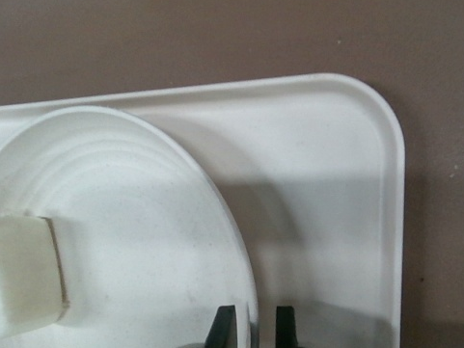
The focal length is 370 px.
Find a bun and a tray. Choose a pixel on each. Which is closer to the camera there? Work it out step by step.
Bun: pixel (12, 277), depth ≈ 19.1 cm
Tray: pixel (335, 171), depth ≈ 16.4 cm
Comparison: 16.4 < 19.1
Closer to the camera: tray
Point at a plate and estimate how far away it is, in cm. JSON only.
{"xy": [143, 199], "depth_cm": 19.9}
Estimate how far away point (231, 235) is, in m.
0.173
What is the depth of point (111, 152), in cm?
20.0
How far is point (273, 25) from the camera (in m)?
0.181
